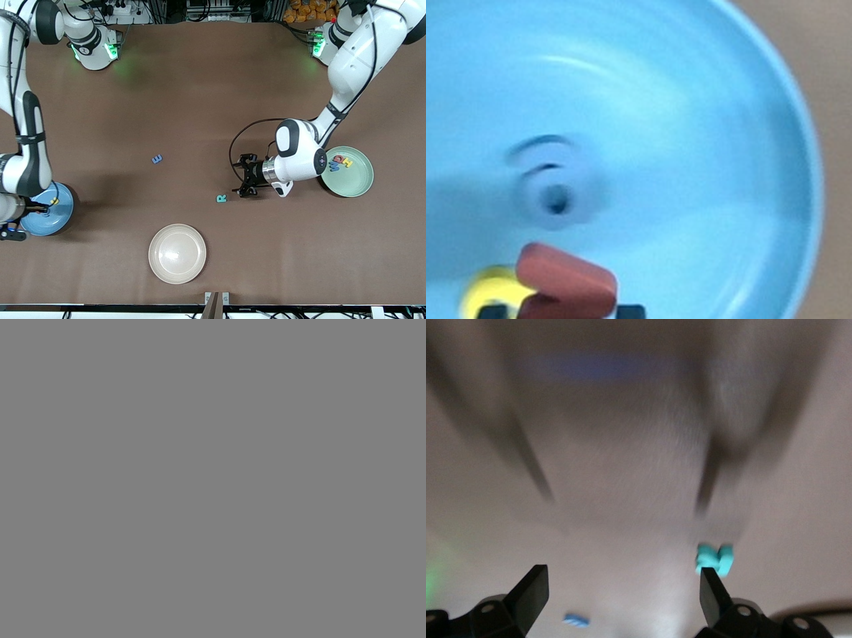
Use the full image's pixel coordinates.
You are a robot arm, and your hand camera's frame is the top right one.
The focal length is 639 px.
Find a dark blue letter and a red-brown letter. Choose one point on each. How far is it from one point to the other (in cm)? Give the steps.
Dark blue letter: at (553, 188), depth: about 22.1 cm
Red-brown letter: at (563, 308), depth: about 14.5 cm
Gap across the image: about 1.9 cm
Depth gap = 22.1 - 14.5 = 7.6 cm
Total distance = sqrt(gap across the image^2 + depth gap^2) = sqrt(1.9^2 + 7.6^2) = 7.8 cm
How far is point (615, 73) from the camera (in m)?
0.218
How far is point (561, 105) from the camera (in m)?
0.217
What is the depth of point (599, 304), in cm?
14.5
